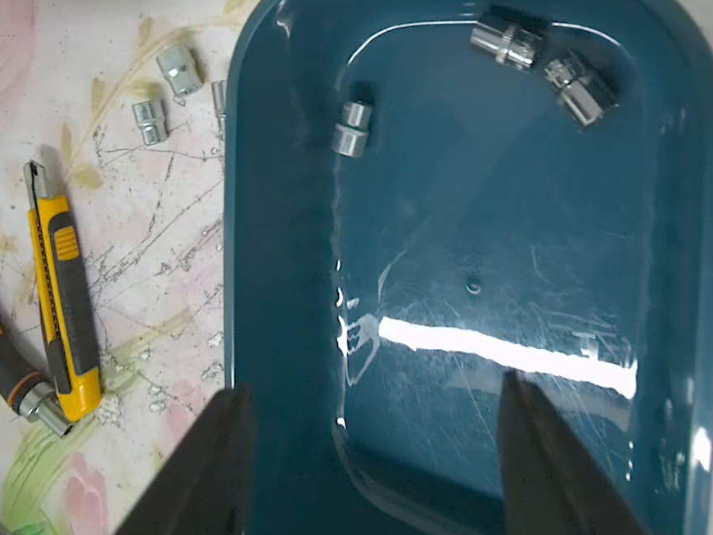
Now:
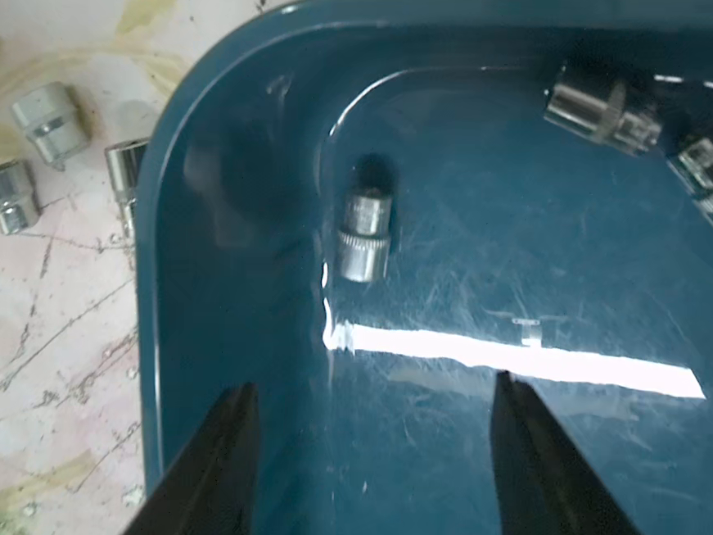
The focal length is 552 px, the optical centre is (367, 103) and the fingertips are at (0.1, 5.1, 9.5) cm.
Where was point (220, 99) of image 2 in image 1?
[273, 25]
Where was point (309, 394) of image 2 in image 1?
[327, 248]
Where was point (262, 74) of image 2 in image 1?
[300, 13]
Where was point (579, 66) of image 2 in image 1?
[491, 12]
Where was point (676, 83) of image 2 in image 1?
[553, 27]
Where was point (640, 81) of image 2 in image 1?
[531, 26]
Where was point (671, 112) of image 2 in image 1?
[544, 45]
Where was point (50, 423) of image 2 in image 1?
[163, 287]
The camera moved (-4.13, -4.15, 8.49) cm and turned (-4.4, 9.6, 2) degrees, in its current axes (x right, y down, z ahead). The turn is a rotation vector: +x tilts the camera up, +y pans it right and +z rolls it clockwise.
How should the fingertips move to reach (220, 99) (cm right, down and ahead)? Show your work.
Same point in image 1: (273, 25)
Lens distortion: small
Corrected for the turn = (273, 25) rotated by (4.4, -9.6, -2) degrees = (168, -18)
Disparity in y = -18 - 99 = -117 px
Pixels from centre = -18 - 103 = -121 px
Depth = (focal length * move down - pixels from centre * move ahead) / disparity = (552 * (-4.15) - (-121) * 8.49) / (-117) = (-2290.8 - (-1027.29)) / (-117) = -1263.51 / (-117) = 10.8 cm
Right of the camera = (x - centre x) * depth / focal length = (220 - 367) * 10.8 / 552 = -2.9 cm
Down from the camera = (y - centre y) * depth / focal length = (99 - 103) * 10.8 / 552 = -0.1 cm
From the fingertips = (right, down, depth) - fingertips = (-2.9, -0.1, 10.8) - (0.1, 5.1, 9.5) = (-3.0, -5.2, 1.3) cm
Between the fingers? no
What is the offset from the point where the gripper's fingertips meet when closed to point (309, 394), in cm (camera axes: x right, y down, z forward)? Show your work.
Same point in image 1: (327, 248)
Lens distortion: small
Corrected for the turn = (327, 248) rotated by (4.4, -9.6, -2) degrees = (238, 209)
Disparity in y = 209 - 394 = -185 px
Pixels from centre = 209 - 103 = 106 px
Depth = (focal length * move down - pixels from centre * move ahead) / disparity = (552 * (-4.15) - 106 * 8.49) / (-185) = (-2290.8 - 899.94) / (-185) = -3190.74 / (-185) = 17.2 cm
Right of the camera ≈ -1.8 cm
Down from the camera ≈ 8.5 cm
From the fingertips = (right, down, depth) - fingertips = (-1.8, 8.5, 17.2) - (0.1, 5.1, 9.5) = (-1.9, 3.4, 7.7) cm
Between the fingers? no
